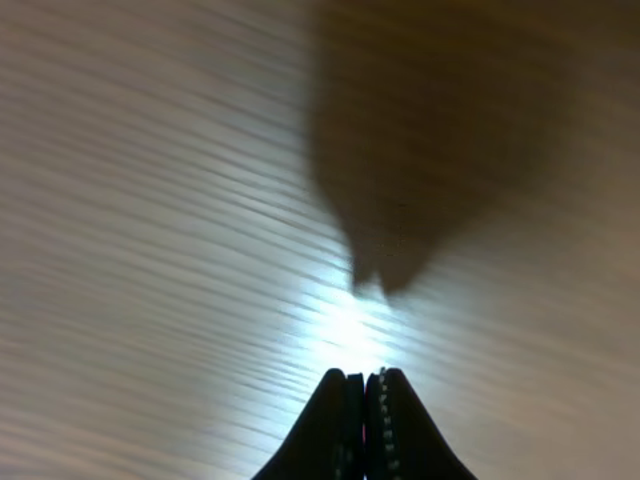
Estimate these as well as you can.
Q1. Would you say pixel (236, 26) or pixel (134, 292) is farther from the camera? Answer in a sentence.
A1. Pixel (134, 292) sits farther back.

Q2. Less than 28 cm between the lens and pixel (526, 434)? (Y/N)
A2. Y

Q3. Distance of pixel (390, 82) relative to pixel (236, 26)? A rough figure will do. Tell me briefly.
A3. 3 cm

Q4. Can you tell how much farther the camera is from pixel (184, 434) than from pixel (390, 82)? A rough figure will do. Tell me briefly.
A4. Close to 5 cm.

